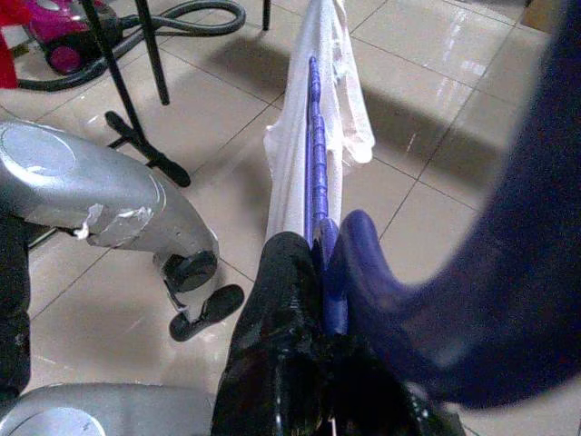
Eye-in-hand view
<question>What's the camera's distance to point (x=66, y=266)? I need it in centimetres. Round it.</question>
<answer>94 centimetres</answer>
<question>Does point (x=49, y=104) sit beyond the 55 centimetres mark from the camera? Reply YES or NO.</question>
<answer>YES</answer>
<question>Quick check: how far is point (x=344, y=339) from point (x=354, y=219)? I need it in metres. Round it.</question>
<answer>0.02 metres</answer>
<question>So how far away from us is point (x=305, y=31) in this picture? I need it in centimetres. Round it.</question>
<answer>21 centimetres</answer>
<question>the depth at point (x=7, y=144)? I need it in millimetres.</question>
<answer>302 millimetres</answer>
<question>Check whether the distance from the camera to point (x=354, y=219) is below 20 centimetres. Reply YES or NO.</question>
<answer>YES</answer>
